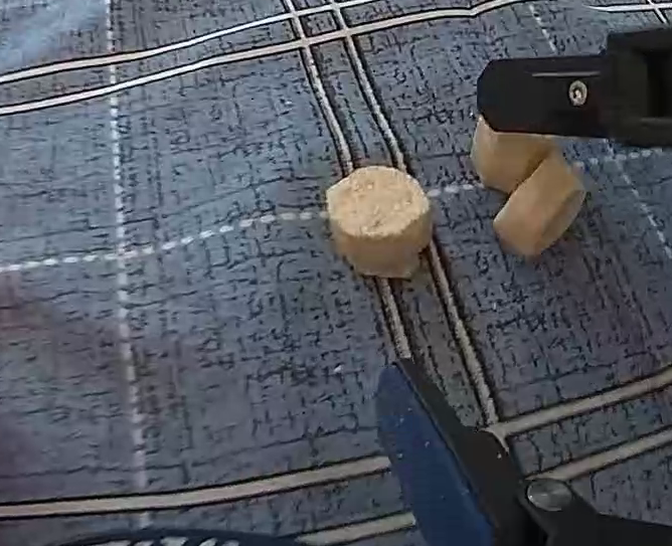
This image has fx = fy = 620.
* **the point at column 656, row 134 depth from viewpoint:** 8.4 cm
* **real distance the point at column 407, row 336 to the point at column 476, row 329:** 1.8 cm
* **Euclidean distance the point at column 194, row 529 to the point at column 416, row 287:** 8.1 cm
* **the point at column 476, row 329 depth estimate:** 15.5 cm
